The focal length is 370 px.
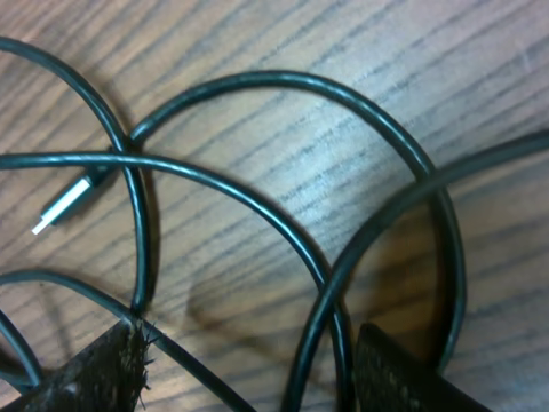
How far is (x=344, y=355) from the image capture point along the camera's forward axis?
106mm

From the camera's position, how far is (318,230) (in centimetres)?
11.0

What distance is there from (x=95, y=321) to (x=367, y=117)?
4.60 inches

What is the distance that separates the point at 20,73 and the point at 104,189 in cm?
6.1

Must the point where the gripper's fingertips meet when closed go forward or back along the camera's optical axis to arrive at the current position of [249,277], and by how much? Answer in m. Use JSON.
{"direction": "forward", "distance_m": 0.021}

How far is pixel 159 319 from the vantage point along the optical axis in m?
0.125

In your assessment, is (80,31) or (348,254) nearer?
(348,254)

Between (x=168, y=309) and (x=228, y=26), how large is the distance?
9.5 centimetres

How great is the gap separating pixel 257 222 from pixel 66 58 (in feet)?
0.314

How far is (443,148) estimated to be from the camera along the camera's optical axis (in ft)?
0.330

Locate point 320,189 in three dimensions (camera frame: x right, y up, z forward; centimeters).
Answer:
(1.3, 0.5, 11.0)

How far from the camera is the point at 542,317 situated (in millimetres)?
96

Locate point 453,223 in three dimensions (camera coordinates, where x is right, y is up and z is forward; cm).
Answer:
(4.6, -0.5, 9.7)

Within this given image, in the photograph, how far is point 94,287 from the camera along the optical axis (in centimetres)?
13.2

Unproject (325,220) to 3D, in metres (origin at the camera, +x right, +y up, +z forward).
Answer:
(0.015, -0.004, 0.110)

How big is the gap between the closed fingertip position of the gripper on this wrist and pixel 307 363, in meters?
0.023

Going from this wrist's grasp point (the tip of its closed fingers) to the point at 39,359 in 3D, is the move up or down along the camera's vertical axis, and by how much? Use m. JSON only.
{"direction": "down", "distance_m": 0.026}

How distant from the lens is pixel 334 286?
0.105m

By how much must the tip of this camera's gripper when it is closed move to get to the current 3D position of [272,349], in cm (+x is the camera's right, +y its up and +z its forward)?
(0.5, -1.0, 2.0)

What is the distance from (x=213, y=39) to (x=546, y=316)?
12.1 cm

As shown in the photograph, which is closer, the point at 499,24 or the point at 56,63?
the point at 499,24

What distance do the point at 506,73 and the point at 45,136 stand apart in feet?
0.500

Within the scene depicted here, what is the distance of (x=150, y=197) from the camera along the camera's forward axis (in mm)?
125

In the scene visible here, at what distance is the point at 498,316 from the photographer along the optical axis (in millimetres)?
99
